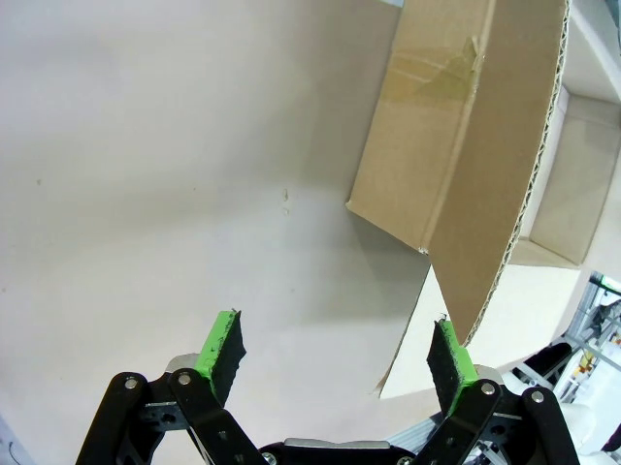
**Tell me if the spot at <196, 190> is beyond 13cm from the camera. (Y/N)**
Y

**What distance is the spot at <154, 190> from the camera at? (in cm)**
22.9cm

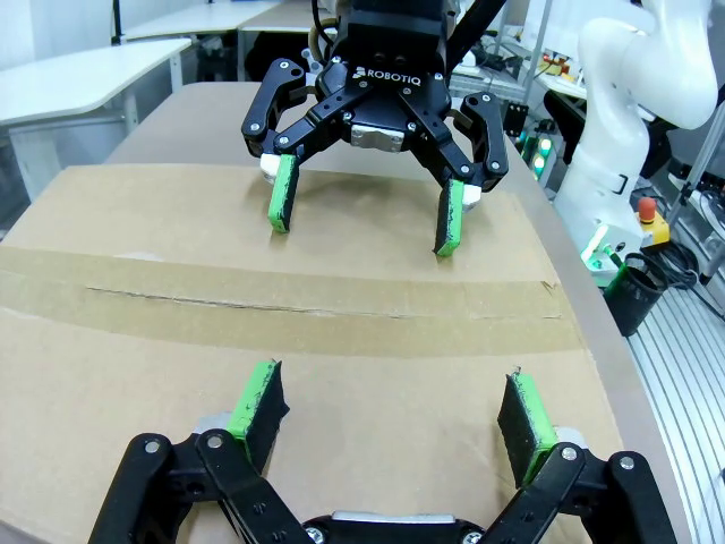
**Tell me if the spot at <387, 76> is beyond 10cm from the camera. (Y/N)**
Y

**What distance is the spot at <385, 473> from the camera at? (in cm)**
12.7cm

